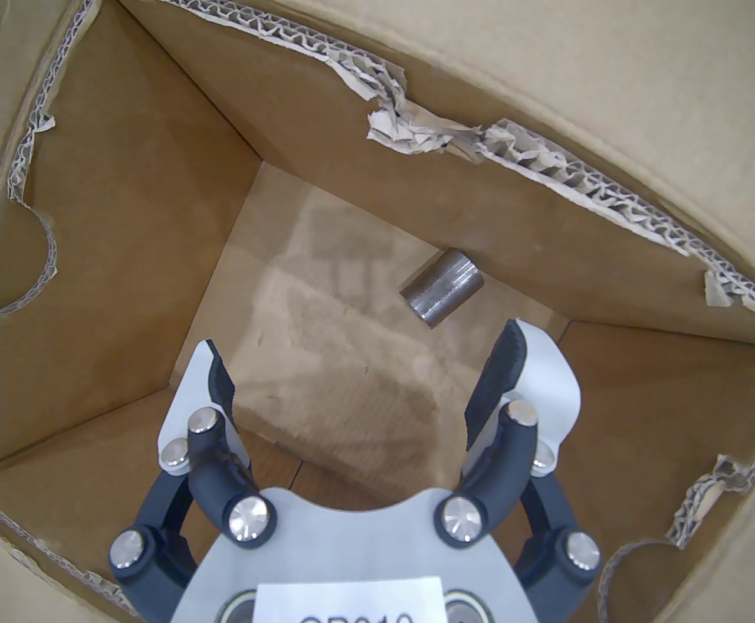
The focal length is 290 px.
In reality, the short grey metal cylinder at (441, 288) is six centimetres wide.
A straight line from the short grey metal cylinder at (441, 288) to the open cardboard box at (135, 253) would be nineteen centimetres long.
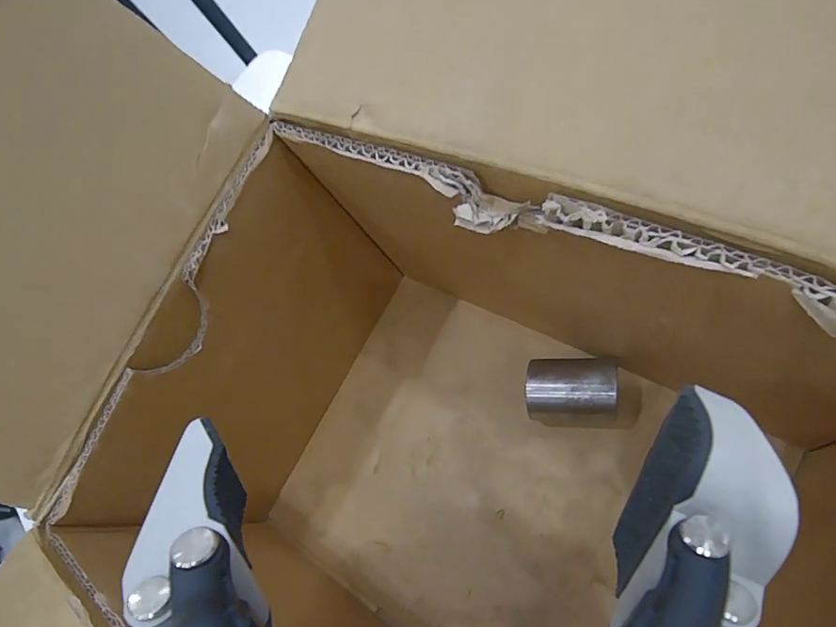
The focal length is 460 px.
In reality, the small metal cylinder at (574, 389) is five centimetres wide.
